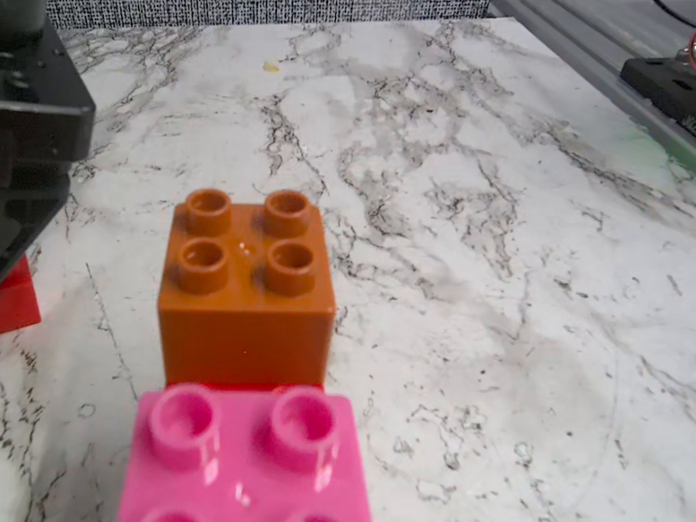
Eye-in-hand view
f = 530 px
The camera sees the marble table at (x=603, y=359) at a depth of 19 cm.
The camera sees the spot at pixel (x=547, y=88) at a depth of 35 cm.
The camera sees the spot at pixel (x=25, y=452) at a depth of 13 cm.
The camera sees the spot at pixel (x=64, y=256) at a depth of 18 cm.
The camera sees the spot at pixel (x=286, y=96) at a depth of 31 cm.
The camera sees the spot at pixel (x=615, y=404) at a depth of 17 cm.
